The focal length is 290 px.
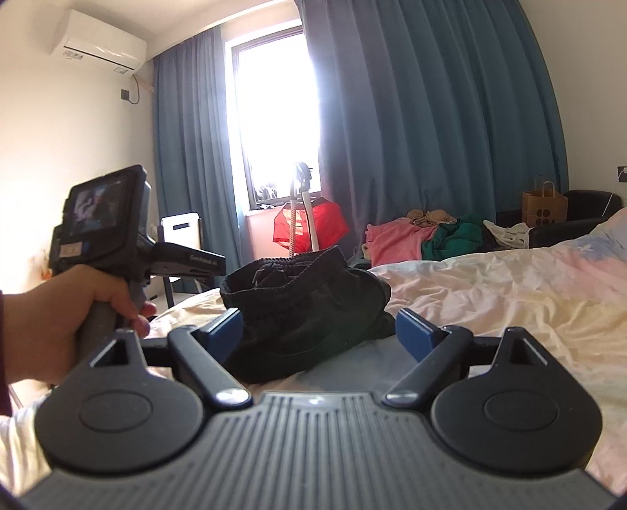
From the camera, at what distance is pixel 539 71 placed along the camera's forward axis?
1.440m

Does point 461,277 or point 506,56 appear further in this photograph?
point 506,56

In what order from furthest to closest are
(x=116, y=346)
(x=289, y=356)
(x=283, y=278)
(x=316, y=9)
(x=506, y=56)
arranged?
(x=316, y=9) → (x=506, y=56) → (x=283, y=278) → (x=289, y=356) → (x=116, y=346)

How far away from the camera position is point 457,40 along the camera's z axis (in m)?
1.519

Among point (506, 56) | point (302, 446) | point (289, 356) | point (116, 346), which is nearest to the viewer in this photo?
point (302, 446)

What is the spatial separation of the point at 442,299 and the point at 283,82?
6.701ft

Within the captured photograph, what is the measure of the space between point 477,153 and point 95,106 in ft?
8.984

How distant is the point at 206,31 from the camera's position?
1898 mm

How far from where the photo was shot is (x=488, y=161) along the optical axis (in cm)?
165.7

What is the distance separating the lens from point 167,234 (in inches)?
58.34

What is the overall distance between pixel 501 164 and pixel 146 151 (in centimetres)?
278.8

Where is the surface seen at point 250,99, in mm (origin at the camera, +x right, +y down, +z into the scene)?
(-554, -1172, 2115)

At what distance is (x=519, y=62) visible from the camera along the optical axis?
1463 millimetres

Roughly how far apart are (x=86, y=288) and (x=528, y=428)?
0.845ft

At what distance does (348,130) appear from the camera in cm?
181.7

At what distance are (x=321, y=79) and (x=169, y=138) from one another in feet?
4.466

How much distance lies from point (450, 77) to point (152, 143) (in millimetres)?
2457

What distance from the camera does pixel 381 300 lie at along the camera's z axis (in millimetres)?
551

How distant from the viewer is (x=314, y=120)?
6.285 ft

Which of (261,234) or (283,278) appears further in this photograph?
(261,234)

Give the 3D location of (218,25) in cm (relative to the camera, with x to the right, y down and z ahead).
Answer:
(-86.2, -187.4, 187.7)

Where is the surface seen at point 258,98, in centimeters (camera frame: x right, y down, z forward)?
(-48.5, -116.9, 209.9)

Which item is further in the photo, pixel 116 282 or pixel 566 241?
pixel 566 241
